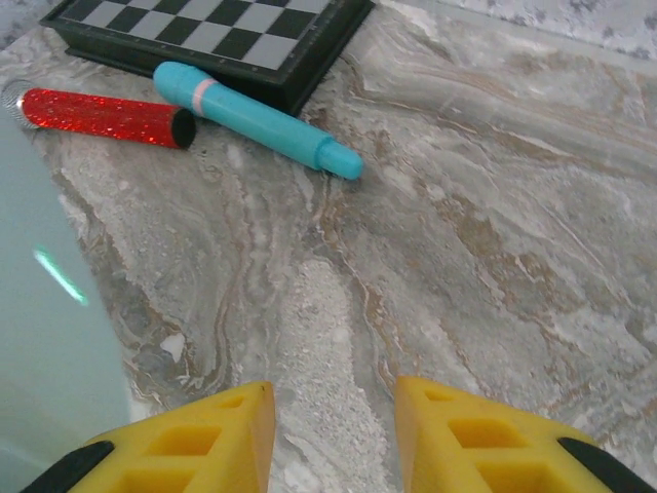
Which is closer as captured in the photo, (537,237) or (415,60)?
(537,237)

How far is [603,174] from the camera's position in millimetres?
300

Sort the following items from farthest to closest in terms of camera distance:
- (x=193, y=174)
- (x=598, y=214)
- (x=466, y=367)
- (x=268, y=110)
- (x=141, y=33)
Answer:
(x=141, y=33), (x=193, y=174), (x=268, y=110), (x=598, y=214), (x=466, y=367)

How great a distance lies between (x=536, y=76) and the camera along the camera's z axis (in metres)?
0.355

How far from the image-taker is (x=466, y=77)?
369mm

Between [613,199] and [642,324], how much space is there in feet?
0.305

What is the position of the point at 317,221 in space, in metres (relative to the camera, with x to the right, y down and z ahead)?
(-0.010, -0.021, 0.329)

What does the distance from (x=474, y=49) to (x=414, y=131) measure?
4.54 inches

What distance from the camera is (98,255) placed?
0.354 m

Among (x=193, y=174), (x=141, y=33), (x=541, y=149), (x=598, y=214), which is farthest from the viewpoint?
(x=141, y=33)

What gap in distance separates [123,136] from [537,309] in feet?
1.296

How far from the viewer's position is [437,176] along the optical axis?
32.7cm

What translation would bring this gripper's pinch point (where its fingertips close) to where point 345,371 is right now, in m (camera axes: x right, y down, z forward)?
(0.009, 0.049, 0.178)

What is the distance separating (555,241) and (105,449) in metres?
0.298

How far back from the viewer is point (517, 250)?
0.940ft

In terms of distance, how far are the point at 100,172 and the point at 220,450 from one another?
41.6cm

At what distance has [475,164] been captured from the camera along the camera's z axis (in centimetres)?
32.5

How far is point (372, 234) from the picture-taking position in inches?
12.36

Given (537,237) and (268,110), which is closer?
(537,237)

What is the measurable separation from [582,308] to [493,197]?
10.0 cm

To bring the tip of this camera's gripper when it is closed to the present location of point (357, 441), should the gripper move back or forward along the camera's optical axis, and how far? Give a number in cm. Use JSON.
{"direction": "forward", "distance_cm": 15.7}

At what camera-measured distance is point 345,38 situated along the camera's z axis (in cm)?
41.2

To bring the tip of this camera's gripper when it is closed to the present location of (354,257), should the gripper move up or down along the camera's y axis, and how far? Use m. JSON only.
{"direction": "up", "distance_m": 0.028}

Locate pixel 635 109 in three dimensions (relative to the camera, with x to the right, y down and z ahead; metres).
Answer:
(0.247, -0.111, 0.321)

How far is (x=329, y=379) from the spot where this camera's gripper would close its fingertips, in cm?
18.5

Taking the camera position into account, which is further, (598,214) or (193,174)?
(193,174)

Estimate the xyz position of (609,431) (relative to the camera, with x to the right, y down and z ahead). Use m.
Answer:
(0.161, 0.106, 0.228)
